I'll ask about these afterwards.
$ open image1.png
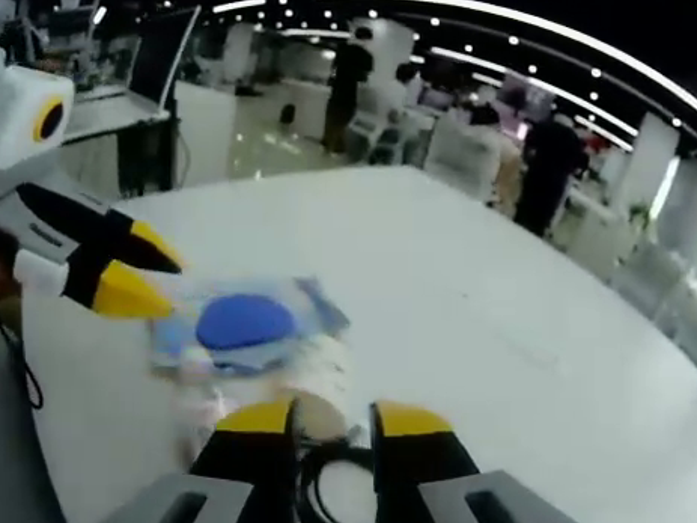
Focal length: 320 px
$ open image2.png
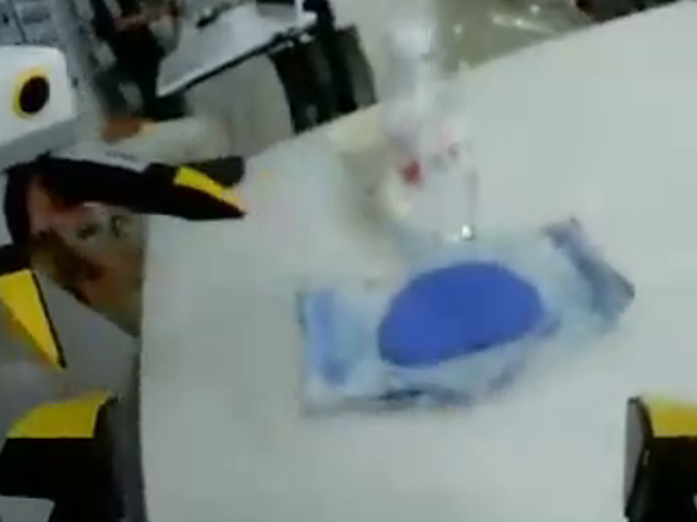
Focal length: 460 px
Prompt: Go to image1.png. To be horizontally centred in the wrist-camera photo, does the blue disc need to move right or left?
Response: right

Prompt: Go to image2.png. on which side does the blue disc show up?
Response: right

